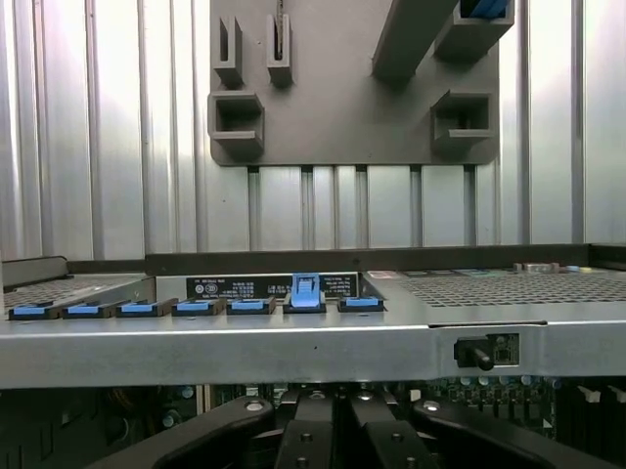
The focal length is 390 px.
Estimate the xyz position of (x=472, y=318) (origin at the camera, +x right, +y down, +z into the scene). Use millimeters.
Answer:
(52, 26, 125)

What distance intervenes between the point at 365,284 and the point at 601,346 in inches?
5.41

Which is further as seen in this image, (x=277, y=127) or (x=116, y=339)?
(x=277, y=127)

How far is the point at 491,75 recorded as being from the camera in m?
0.279

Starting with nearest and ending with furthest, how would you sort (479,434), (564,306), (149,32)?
(479,434) < (564,306) < (149,32)

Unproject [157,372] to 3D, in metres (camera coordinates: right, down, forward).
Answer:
(-0.047, 0.041, 0.118)

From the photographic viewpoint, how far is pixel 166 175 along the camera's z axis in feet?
0.939

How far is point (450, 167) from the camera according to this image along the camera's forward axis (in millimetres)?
283

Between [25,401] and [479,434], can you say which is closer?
[479,434]

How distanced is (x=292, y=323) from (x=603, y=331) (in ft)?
0.311

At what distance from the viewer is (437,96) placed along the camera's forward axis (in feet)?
0.914

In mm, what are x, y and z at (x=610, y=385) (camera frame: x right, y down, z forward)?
(200, 98, 255)

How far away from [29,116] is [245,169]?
6.63 inches

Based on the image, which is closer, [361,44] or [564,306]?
[564,306]

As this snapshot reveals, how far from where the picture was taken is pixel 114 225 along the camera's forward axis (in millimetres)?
287

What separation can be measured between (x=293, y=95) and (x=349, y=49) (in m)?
0.053

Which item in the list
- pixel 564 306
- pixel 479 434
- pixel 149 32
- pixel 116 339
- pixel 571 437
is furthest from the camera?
pixel 149 32

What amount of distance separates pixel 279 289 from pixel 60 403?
0.454 ft

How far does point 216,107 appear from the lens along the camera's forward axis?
0.799ft

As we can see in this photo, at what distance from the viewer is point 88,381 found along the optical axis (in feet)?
0.388

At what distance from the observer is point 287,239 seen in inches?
11.22

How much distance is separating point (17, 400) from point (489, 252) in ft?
0.893

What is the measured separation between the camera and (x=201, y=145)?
28.6 cm
